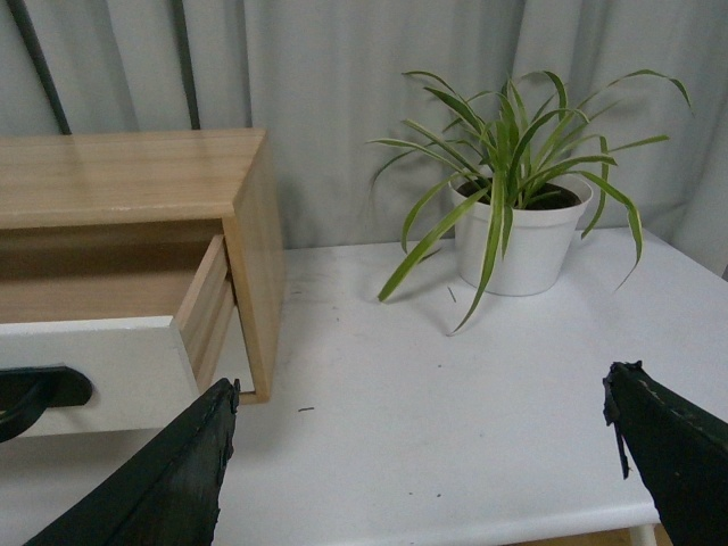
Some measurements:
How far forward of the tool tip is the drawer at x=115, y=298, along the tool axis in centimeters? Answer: 24.0 cm
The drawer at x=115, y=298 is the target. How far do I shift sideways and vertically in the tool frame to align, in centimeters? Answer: left: 21.7 cm, down: 13.3 cm
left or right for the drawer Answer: left
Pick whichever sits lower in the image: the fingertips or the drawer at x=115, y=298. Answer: the fingertips
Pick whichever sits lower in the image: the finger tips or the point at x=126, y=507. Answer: the point at x=126, y=507
